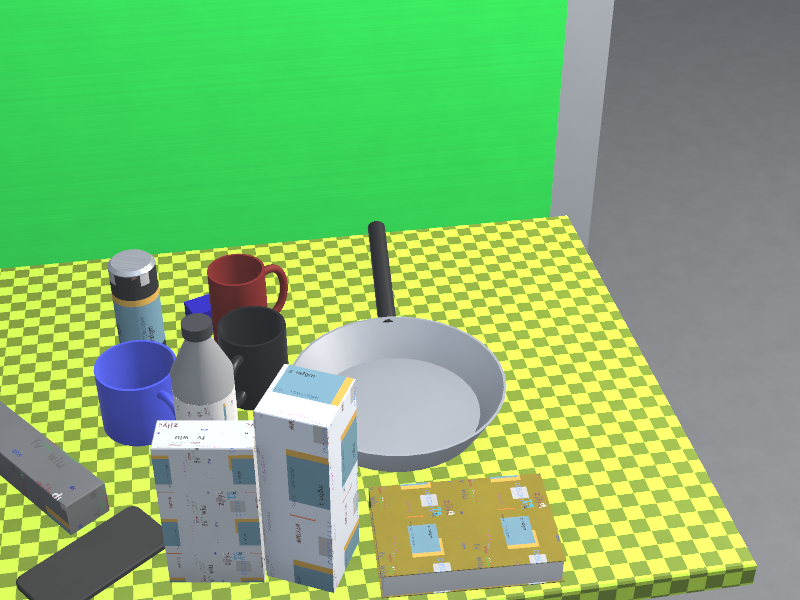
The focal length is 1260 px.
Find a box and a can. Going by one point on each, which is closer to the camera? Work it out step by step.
Box: pixel (209, 500), depth ~ 114.6 cm
Can: pixel (136, 296), depth ~ 141.6 cm
Compare the depths: 114.6 < 141.6
Closer: box
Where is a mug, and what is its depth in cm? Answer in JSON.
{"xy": [253, 358], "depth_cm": 137.2}
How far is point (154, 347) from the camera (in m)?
1.392
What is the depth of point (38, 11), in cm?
156.7
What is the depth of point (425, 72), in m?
1.710
